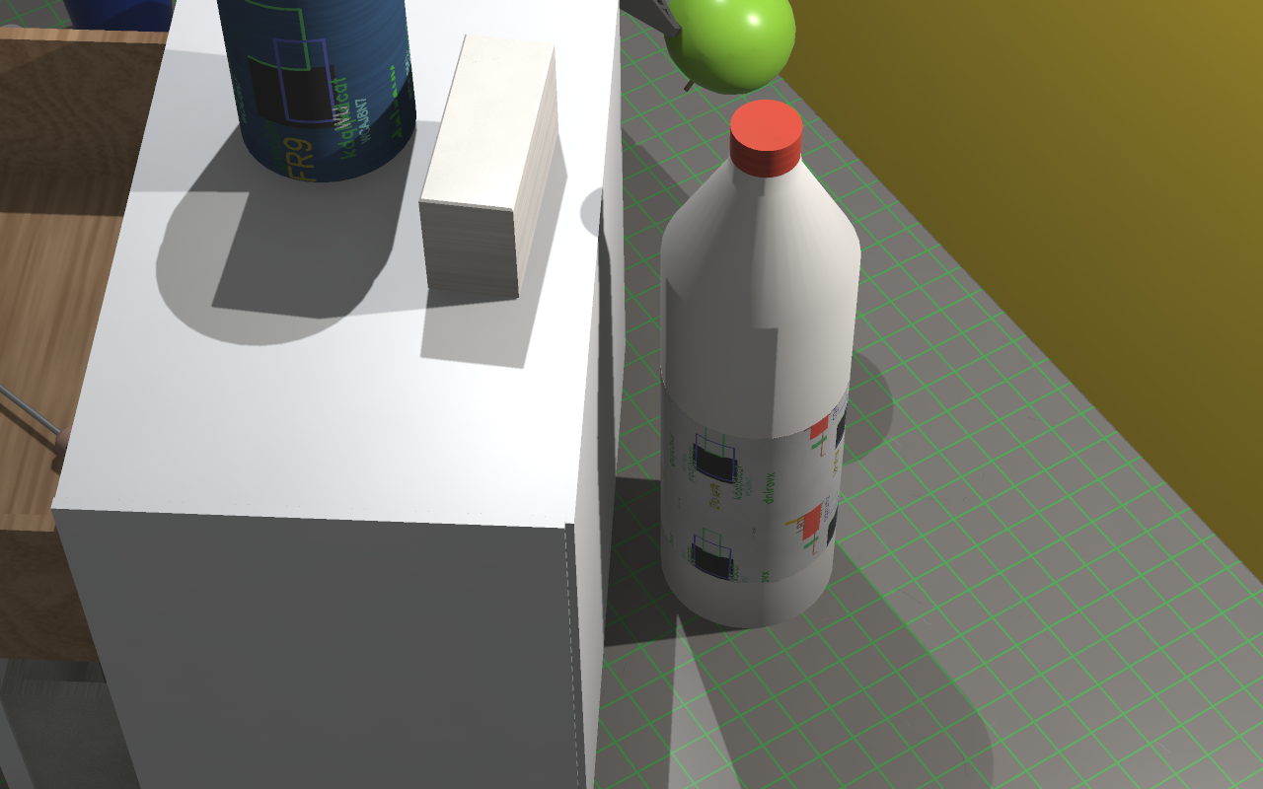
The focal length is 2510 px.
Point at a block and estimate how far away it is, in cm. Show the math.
Pixel: (489, 166)
Opposite edges: (458, 291), (518, 40)
Apparent size = √((518 − 458)² + (291 − 40)²) = 258 px
Physical size ≈ 11.2 cm
Depth = focal length × physical size ÷ apparent size = 2510 × 11.2 ÷ 258 = 109.0 cm
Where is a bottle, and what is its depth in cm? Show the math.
Pixel: (755, 378)
Opposite edges: (660, 363), (851, 363)
Apparent size = 851 − 660 = 191 px
Physical size ≈ 8.6 cm
Depth = focal length × physical size ÷ apparent size = 2510 × 8.6 ÷ 191 = 113.0 cm
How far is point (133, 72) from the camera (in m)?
1.210
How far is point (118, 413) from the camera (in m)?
1.016
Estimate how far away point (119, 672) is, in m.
1.078
